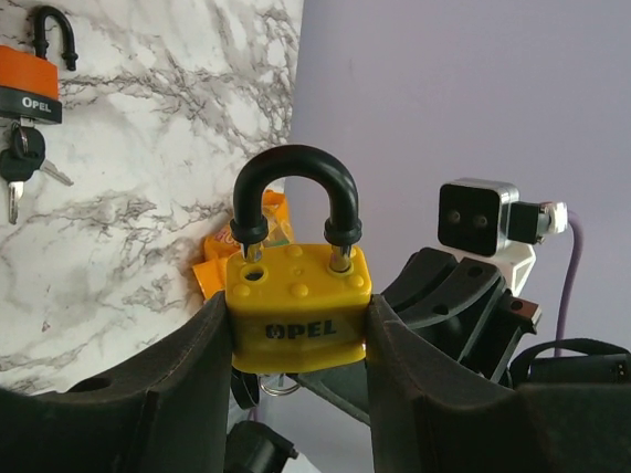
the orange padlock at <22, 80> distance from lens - 0.288 m.
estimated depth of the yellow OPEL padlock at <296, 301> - 0.125 m.
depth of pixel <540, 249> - 0.628 m.
